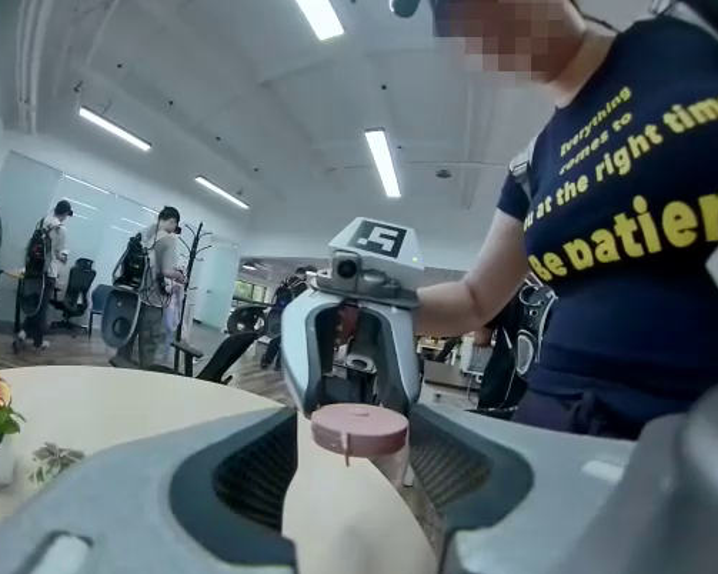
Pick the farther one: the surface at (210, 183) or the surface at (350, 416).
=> The surface at (210, 183).
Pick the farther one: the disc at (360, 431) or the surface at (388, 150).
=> The surface at (388, 150).
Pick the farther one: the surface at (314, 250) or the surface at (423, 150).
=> The surface at (314, 250).
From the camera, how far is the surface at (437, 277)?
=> 13.6ft.
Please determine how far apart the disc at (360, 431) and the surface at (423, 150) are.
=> 12.6ft.
